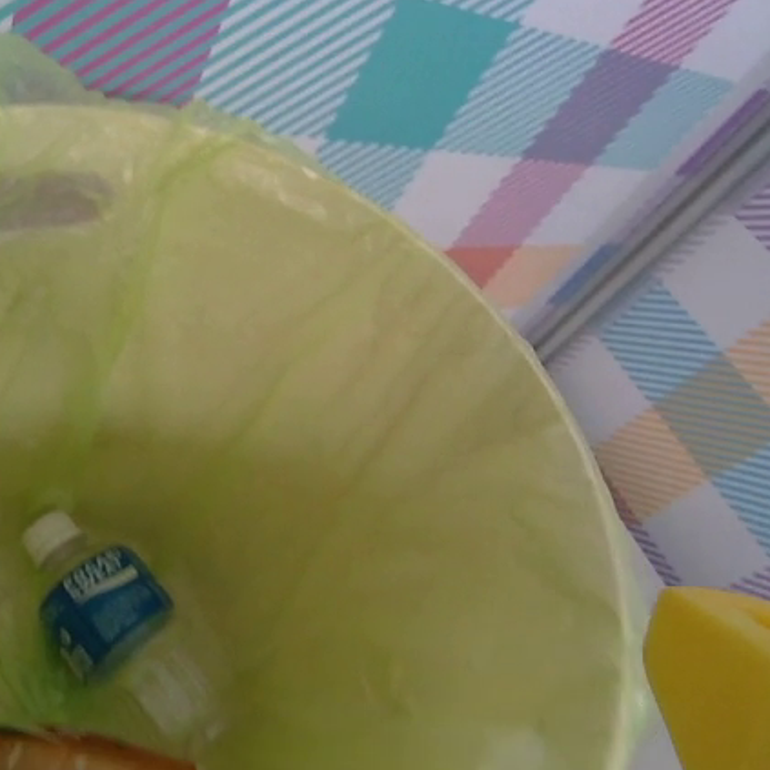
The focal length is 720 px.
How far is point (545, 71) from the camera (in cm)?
43.4
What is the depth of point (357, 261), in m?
0.297
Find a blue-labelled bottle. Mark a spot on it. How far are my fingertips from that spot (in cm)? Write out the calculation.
Where the fingertips would meet: pixel (288, 625), depth: about 9.3 cm
Blue-labelled bottle: pixel (113, 621), depth: about 37.6 cm
Forward = object depth - fingertip depth = 37.6 - 9.3 = 28.3 cm
Right of the fingertips: about -9.0 cm
Down from the fingertips: about 10.5 cm
Distance = sqrt(forward^2 + right^2 + down^2) = sqrt(28.3^2 + (-9.0)^2 + 10.5^2) = 31.5 cm
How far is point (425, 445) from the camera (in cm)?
30.2
